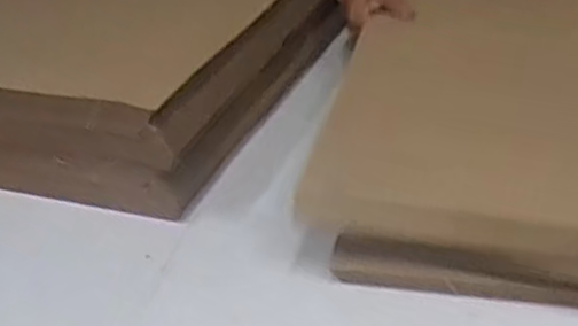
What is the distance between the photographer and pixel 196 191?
2.468 feet

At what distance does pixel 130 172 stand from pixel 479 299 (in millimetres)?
343

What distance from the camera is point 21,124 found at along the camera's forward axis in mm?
744

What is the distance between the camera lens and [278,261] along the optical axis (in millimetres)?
676

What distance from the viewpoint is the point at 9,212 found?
753 mm

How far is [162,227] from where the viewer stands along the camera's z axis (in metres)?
0.72

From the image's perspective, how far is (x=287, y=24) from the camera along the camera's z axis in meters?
0.91

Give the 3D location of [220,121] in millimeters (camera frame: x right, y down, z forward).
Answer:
(-72, -44, 795)

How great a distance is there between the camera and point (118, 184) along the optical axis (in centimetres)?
74.0

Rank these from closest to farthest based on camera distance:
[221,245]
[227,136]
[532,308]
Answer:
[532,308] → [221,245] → [227,136]

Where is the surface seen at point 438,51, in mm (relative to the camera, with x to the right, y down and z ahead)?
(161, -121, 822)

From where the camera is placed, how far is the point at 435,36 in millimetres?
855

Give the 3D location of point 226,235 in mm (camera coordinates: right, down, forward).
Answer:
(-59, 69, 711)

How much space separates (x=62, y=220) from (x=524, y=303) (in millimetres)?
434

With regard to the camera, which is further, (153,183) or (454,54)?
(454,54)

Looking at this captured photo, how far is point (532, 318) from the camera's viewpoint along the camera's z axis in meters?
0.59

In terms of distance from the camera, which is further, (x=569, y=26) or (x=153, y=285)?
(x=569, y=26)

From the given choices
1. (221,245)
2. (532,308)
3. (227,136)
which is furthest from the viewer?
(227,136)

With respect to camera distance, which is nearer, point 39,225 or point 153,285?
point 153,285

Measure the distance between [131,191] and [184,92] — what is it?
4.32 inches

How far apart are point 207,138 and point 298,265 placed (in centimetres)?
18.0

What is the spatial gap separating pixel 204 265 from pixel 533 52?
0.41 metres

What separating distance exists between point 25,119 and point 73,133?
5.3 cm
